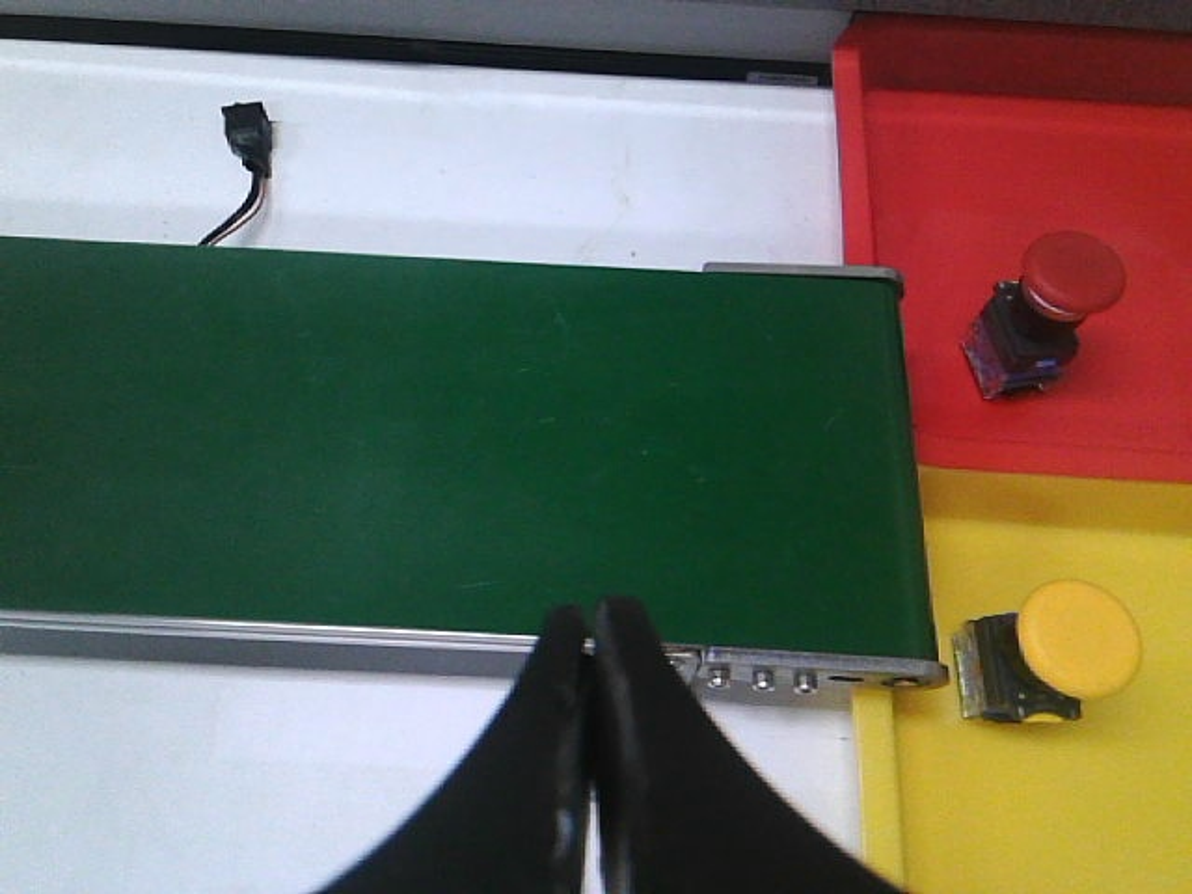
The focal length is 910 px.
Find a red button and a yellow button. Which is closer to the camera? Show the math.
Red button: pixel (1042, 308), depth ≈ 36.0 cm
Yellow button: pixel (1053, 652), depth ≈ 29.2 cm
Depths: 29.2 < 36.0
Closer: yellow button
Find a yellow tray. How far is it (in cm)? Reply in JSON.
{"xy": [1042, 803], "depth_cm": 34.2}
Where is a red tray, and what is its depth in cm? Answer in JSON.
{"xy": [930, 187], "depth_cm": 47.1}
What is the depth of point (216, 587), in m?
0.307
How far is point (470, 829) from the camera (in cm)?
6.8
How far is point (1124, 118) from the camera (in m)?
0.490
